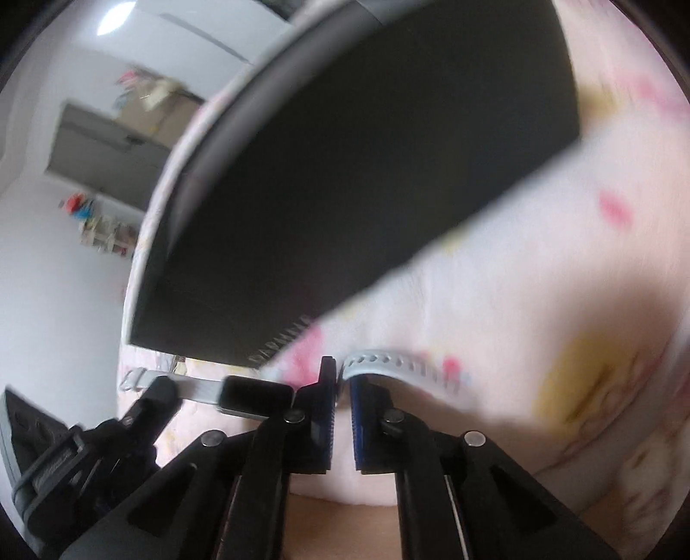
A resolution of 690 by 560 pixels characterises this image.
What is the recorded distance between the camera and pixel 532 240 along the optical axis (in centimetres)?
10.9

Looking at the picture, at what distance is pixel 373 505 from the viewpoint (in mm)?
125

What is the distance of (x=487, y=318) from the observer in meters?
0.11

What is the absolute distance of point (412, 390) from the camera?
0.14m

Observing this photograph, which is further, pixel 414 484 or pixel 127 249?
pixel 127 249

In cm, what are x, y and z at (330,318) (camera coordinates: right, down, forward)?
(-0.9, 1.7, 18.7)

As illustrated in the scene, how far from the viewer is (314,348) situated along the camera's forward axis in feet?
0.62

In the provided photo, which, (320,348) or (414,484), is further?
(320,348)

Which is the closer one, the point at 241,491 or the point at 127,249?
the point at 241,491

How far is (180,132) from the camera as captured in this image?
147.1 cm

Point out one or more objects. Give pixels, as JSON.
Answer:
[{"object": "perforated strap", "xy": [400, 362]}]

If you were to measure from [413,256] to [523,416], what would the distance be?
11.0 centimetres

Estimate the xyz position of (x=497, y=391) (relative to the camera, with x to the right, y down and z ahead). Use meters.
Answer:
(0.074, 0.047, 0.106)

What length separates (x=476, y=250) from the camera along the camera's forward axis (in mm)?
127

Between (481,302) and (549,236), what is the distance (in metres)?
0.05

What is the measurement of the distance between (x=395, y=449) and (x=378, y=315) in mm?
99

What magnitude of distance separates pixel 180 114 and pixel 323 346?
2.13 metres

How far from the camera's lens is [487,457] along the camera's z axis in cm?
5.8
